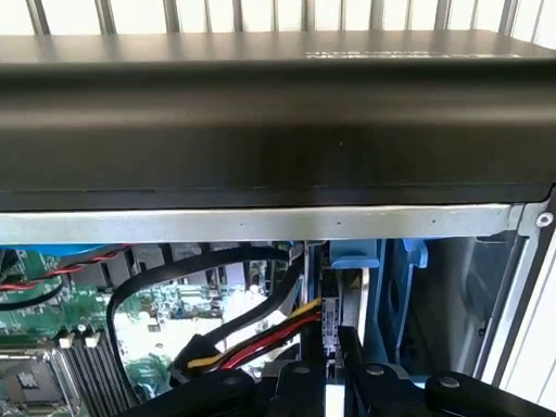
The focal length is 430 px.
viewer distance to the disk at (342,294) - 16.0cm
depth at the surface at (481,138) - 11.1cm
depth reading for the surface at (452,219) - 12.4cm
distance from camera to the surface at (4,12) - 25.6cm
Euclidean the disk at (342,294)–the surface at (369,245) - 2.7cm
